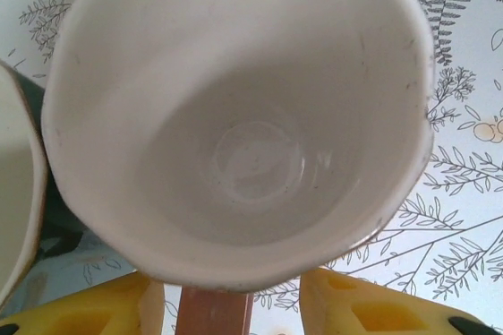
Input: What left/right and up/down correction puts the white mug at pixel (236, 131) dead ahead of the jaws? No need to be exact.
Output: 3 mm to the right, 15 mm up
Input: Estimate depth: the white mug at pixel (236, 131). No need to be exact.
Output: 153 mm
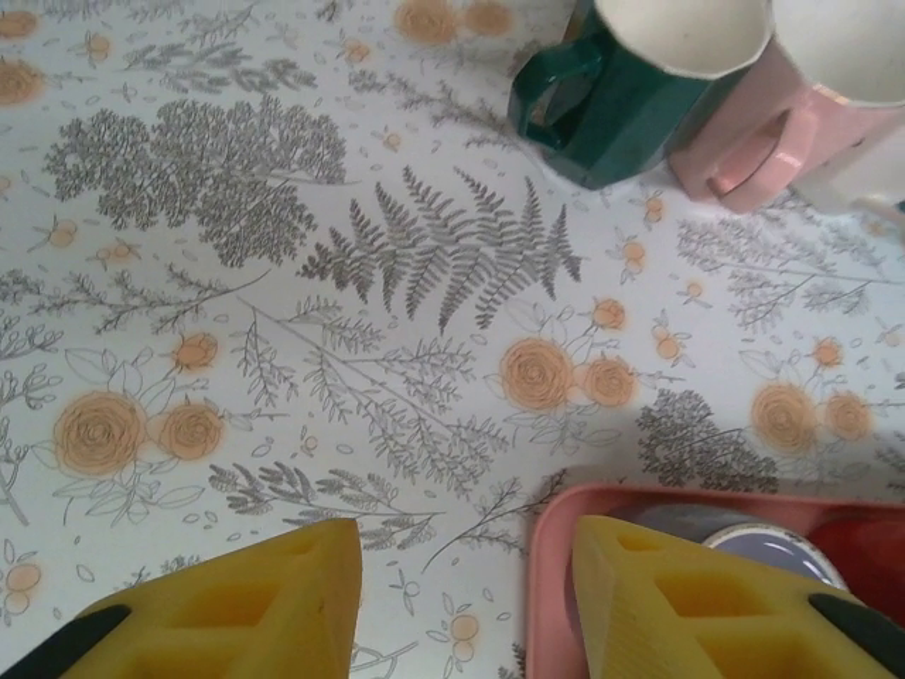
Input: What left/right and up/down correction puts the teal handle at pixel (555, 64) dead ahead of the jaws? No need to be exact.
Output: 39 mm to the right, 76 mm up
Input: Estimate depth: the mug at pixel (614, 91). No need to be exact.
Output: 247 mm
